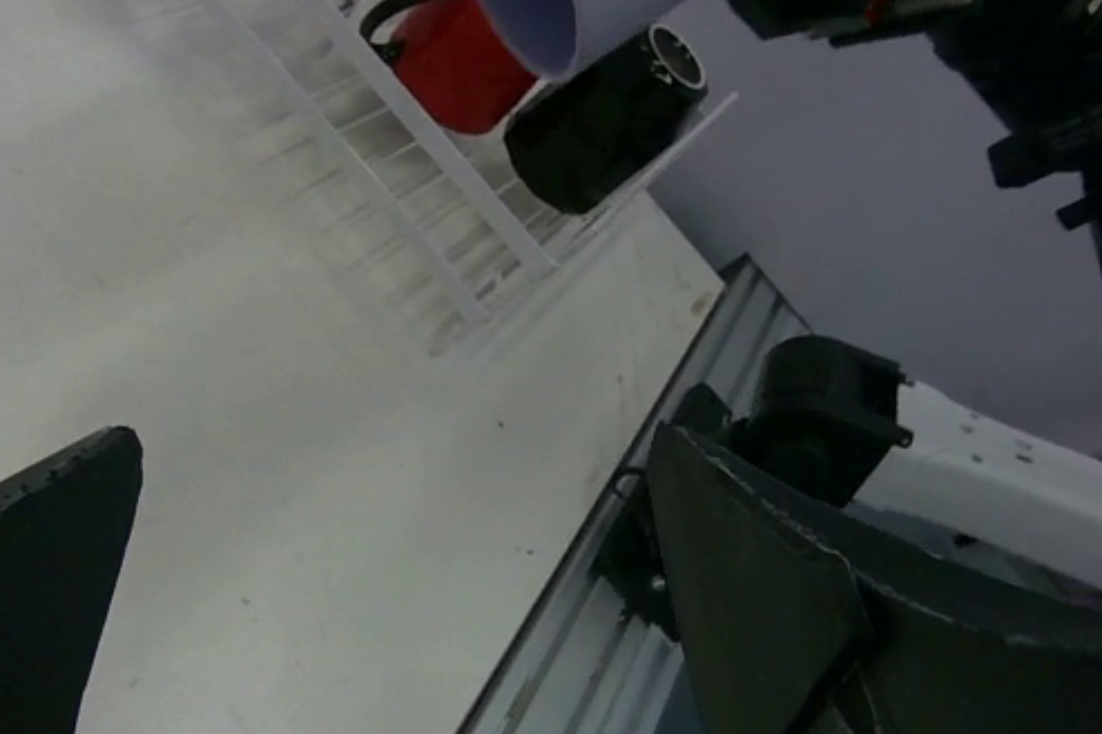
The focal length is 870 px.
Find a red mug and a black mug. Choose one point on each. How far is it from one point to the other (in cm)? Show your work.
Red mug: at (453, 54), depth ≈ 50.7 cm
Black mug: at (598, 137), depth ≈ 52.7 cm
Difference in the image plane ≈ 9.8 cm
Depth difference = 52.7 - 50.7 = 2.0 cm
Distance = √(difference in the image plane² + depth difference²) = √(9.8² + 2.0²) = 10.0 cm
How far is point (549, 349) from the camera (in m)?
0.58
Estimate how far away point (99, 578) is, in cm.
13.1
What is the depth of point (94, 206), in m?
0.42
